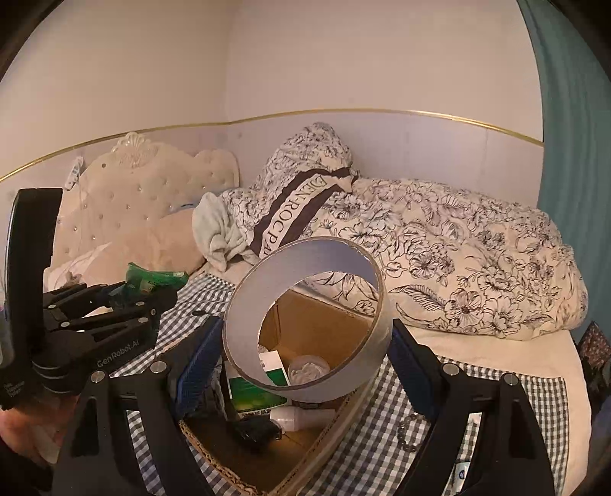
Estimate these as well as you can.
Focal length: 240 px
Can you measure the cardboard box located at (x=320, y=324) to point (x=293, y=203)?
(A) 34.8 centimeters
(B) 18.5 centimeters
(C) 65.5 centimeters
A
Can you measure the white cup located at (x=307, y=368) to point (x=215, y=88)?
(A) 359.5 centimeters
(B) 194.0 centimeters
B
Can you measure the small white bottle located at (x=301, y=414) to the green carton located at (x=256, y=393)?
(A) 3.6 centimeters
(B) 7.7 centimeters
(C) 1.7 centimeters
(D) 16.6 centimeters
B
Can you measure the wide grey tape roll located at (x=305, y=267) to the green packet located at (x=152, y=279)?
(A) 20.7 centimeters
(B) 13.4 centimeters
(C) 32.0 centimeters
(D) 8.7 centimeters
B
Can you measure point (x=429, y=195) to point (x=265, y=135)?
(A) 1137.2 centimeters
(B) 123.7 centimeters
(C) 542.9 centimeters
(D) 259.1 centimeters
B
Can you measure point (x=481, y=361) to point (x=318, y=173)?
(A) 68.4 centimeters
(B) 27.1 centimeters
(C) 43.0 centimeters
A
